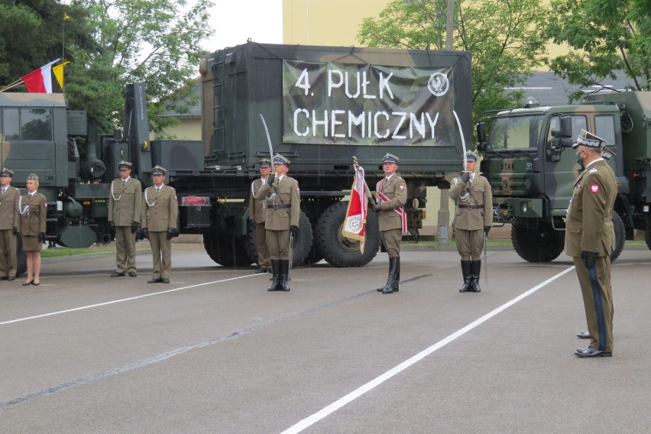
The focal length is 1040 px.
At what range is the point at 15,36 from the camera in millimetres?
23031

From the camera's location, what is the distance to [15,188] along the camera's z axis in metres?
17.0

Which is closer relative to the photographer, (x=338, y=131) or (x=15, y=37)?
(x=338, y=131)

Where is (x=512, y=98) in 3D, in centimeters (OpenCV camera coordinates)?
(569, -359, 3150)

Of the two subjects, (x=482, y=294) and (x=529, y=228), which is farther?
(x=529, y=228)

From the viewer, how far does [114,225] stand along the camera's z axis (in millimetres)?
17438

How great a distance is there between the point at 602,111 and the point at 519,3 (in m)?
12.6

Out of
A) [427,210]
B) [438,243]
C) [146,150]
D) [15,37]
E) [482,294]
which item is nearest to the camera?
[482,294]

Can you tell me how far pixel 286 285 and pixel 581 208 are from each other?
6248mm

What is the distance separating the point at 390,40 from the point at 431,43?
164cm

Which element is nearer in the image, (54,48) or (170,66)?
(54,48)

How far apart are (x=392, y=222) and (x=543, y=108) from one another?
616 centimetres

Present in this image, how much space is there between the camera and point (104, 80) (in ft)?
97.2

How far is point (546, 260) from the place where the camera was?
2034cm

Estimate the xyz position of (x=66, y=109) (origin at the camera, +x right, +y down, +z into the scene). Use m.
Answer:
(-4.48, -1.85, 17.86)

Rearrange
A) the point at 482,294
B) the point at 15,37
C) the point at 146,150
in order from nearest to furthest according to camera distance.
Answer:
the point at 482,294 → the point at 146,150 → the point at 15,37

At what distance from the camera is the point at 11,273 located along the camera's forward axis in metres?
16.9

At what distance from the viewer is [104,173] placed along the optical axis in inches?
722

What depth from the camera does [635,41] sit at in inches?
934

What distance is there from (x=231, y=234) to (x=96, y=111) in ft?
23.0

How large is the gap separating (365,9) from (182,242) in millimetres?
21986

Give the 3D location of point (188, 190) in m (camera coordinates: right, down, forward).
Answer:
(-2.45, -0.47, 18.45)

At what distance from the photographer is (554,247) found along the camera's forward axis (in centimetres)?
2022
